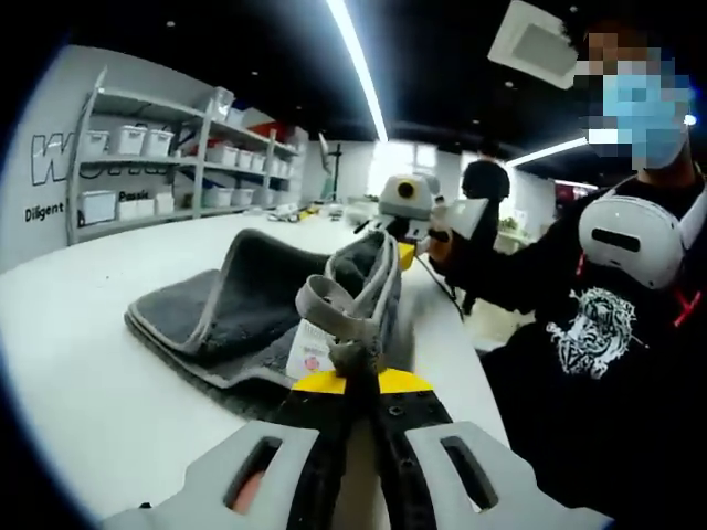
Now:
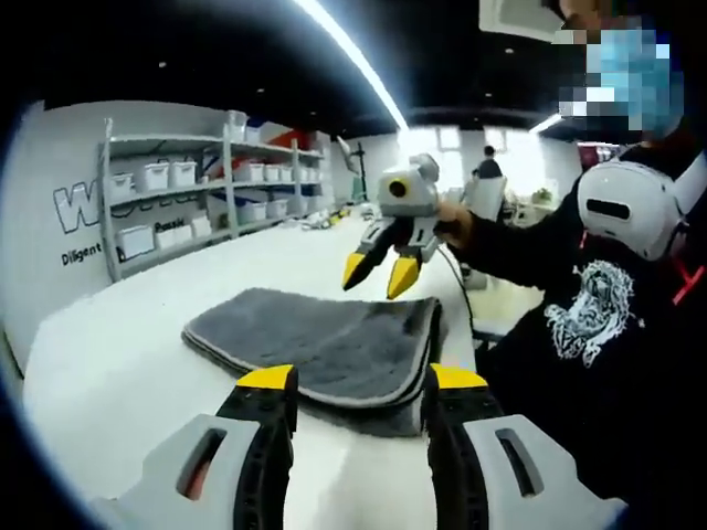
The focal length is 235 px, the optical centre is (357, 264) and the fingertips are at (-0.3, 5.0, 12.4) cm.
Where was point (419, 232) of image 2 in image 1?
[414, 230]
